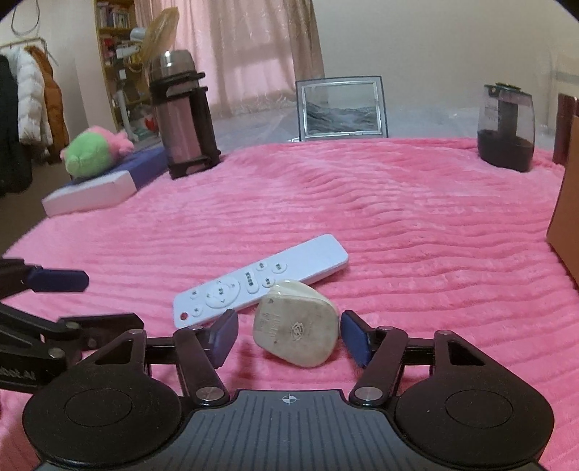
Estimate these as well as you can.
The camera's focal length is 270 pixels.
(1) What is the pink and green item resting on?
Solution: A blue and white box-like object
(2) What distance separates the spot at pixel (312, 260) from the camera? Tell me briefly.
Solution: About 21.3 centimetres.
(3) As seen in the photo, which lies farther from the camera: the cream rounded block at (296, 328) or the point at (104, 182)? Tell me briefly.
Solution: The point at (104, 182) is the more distant one.
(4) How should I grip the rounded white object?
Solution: Close the fingers gently and evenly on its opposite sides so it doesn't slip out.
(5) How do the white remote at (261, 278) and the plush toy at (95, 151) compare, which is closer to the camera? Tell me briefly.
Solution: That would be the white remote.
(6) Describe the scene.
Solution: A black gripper reaches over a surface covered in pink cloth, with a rounded white object between its fingertips and a slim white device with round buttons just behind. Farther back are dark cylindrical containers, a silver-framed panel and a pink and green soft-looking item. A pale curtain and hanging garments are in the background.
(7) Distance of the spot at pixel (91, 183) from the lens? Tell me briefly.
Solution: The depth is 49.8 centimetres.
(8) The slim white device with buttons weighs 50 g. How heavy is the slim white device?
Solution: The slim white device weighs 50 g.
